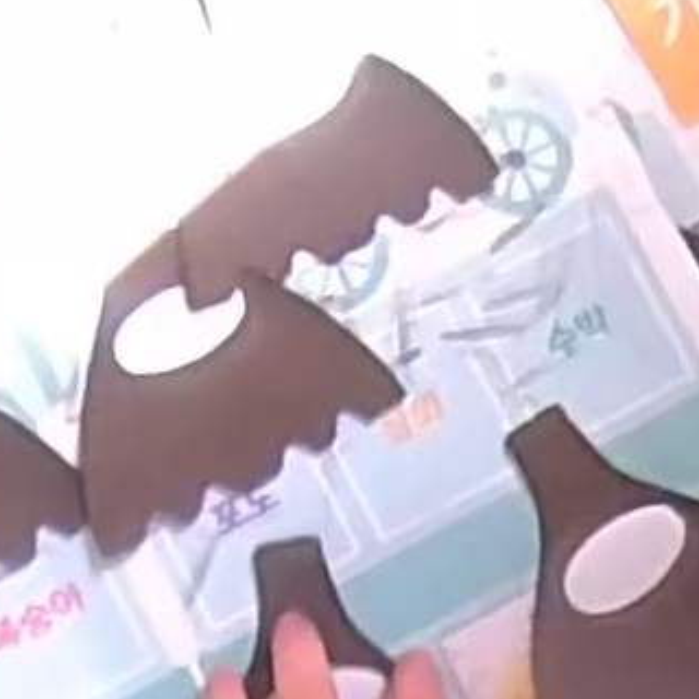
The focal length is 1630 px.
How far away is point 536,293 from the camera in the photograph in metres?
0.608

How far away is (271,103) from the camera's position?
0.614 metres

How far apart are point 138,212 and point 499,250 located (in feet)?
0.445

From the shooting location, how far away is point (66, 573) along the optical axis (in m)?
0.608

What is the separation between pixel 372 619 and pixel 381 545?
2.7cm

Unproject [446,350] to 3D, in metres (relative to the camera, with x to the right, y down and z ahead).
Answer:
(0.036, 0.000, 0.607)

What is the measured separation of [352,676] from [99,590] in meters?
0.099

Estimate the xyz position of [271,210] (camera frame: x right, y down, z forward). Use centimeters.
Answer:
(-2.9, -5.2, 60.9)

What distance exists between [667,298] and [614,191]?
45 mm

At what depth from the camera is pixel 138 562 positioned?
1.988 ft

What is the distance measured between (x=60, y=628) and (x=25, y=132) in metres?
0.185

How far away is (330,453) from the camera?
60.6cm

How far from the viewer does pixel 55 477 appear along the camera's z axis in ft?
1.990

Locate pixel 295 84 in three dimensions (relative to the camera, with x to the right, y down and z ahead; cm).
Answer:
(-2.0, -10.1, 61.6)

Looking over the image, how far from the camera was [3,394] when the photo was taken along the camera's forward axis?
1.996ft

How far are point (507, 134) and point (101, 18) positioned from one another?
0.159 meters

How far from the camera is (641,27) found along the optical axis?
617 mm

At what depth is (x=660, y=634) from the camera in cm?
59.8
